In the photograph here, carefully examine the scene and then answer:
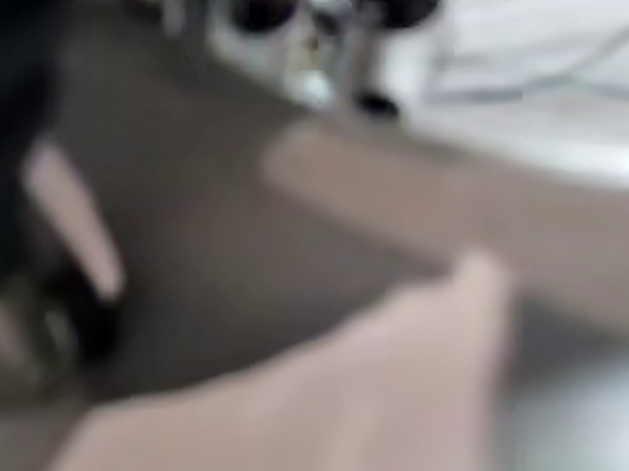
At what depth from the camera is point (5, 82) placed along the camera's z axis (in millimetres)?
67

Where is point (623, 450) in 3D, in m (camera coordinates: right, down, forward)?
(0.039, 0.027, 0.087)

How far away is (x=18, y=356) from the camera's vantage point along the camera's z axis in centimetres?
10.1

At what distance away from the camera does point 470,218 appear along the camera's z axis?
0.115 m

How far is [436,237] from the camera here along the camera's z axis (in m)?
0.115

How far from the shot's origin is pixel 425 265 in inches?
4.43

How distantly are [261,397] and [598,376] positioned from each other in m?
0.055

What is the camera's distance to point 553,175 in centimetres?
11.4

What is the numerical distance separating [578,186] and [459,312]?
0.092 feet

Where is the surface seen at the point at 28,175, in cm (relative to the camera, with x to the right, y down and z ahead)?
(-4.0, -0.8, 8.6)

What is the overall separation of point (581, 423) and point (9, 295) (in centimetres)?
8.2

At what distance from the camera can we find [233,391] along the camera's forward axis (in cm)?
12.4

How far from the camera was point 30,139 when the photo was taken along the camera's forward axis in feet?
0.255

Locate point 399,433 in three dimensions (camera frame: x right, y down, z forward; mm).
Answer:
(13, 31, 104)

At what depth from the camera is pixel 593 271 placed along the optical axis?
4.02 inches
